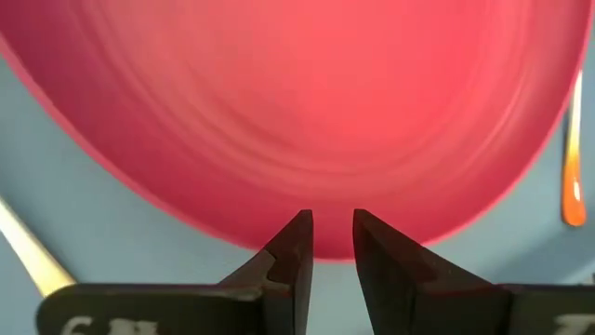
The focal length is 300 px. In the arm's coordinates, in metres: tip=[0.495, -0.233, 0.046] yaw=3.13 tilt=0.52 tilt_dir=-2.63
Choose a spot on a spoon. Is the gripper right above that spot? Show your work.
Spoon: at (573, 201)
Spot straight below the gripper: (290, 205)
Error right in the image ≈ 0.185 m
Error up in the image ≈ -0.010 m
Image right, in the arm's axes = (cos(yaw), sin(yaw)) = (cos(3.13), sin(3.13)) = (-1.000, 0.012)
Image up, in the arm's axes = (-sin(yaw), cos(yaw)) = (-0.012, -1.000)
Move = error right × image right + error up × image up = 0.185 × (-1.000, 0.012) + (-0.010) × (-0.012, -1.000) = (-0.185, 0.012) m
Target = tip + move = (0.495, -0.233) + (-0.185, 0.012) = (0.310, -0.221) m
Distance to move = √((-0.185)² + 0.012²) = 0.185 m
Lined up (within 0.02 m)? 0.185 ≥ 0.02, so no
